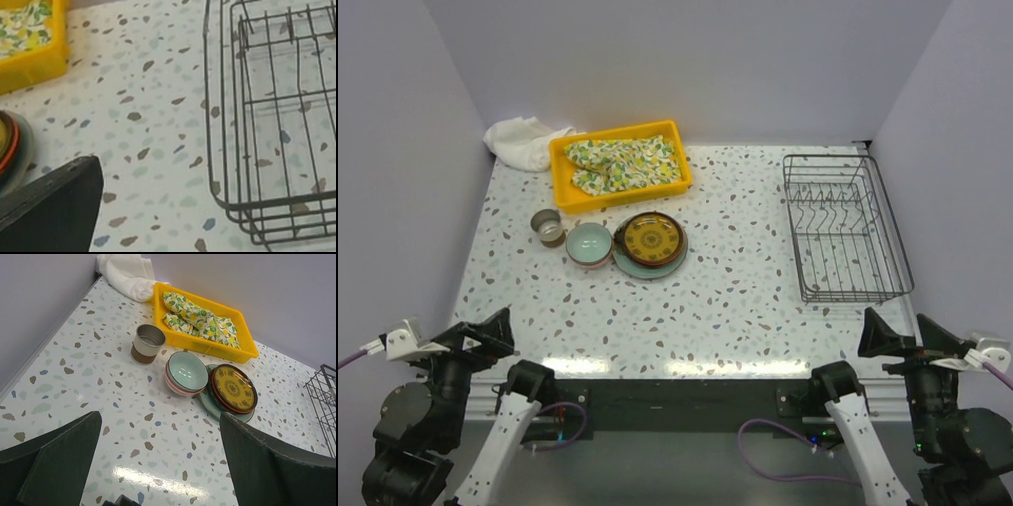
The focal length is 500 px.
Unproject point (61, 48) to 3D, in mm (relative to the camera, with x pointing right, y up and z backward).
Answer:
(-156, 117, -764)

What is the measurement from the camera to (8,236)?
0.098m

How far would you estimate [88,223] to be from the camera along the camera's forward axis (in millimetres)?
143

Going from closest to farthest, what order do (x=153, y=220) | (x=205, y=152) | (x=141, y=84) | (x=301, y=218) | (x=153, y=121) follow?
(x=301, y=218), (x=153, y=220), (x=205, y=152), (x=153, y=121), (x=141, y=84)

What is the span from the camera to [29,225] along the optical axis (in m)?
0.107

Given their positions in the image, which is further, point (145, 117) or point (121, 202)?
point (145, 117)

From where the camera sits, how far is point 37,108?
0.752 m

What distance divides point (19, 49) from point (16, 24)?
8.1 centimetres

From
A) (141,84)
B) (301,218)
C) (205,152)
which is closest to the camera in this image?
(301,218)

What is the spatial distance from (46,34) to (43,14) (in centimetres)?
4.5

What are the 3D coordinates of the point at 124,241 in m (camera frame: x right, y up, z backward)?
(-0.045, -0.124, -0.550)

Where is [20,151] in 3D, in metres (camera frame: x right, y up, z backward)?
(-0.181, -0.031, -0.650)

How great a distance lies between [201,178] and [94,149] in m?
0.158

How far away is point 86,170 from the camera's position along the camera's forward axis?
0.141 meters

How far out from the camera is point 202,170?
1.915 ft

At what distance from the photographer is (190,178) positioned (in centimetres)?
58.0

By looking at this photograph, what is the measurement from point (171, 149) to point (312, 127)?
0.176 m

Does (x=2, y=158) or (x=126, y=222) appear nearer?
(x=126, y=222)

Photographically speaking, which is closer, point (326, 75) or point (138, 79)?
point (326, 75)

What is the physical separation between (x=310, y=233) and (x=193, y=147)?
7.34 inches

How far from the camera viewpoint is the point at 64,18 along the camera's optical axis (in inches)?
32.66

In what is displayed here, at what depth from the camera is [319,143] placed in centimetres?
55.5

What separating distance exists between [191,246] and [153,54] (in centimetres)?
33.8
